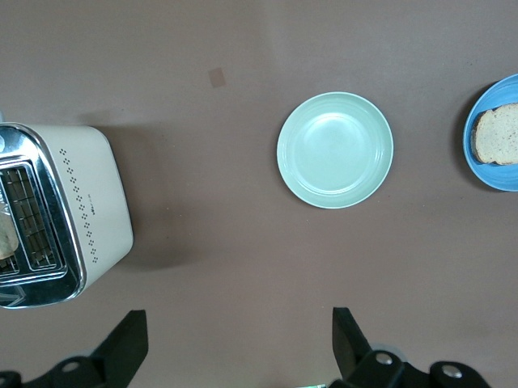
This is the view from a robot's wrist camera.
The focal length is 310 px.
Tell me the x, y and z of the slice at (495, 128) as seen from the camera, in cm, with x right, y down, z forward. (39.8, -11.7, 52.8)
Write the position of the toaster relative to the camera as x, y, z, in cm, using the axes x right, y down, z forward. (-25.6, 3.7, 40.8)
